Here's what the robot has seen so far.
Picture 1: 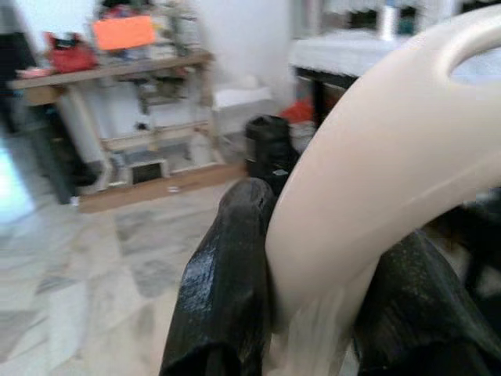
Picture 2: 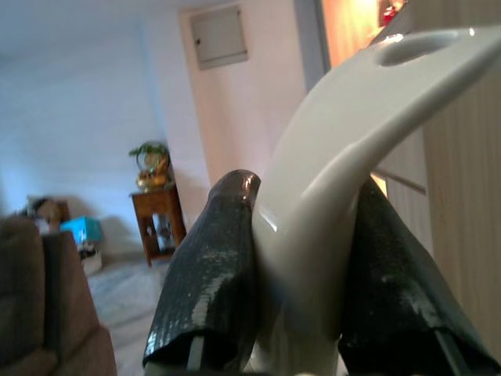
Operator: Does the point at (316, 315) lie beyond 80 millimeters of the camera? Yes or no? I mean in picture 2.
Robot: no
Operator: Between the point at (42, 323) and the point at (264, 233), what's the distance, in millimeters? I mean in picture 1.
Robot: roughly 1328 millimeters
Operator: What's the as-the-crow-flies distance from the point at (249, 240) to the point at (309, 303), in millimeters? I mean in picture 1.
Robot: Best guess: 17 millimeters.
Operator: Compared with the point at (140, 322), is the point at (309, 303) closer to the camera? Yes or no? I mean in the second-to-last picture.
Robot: yes
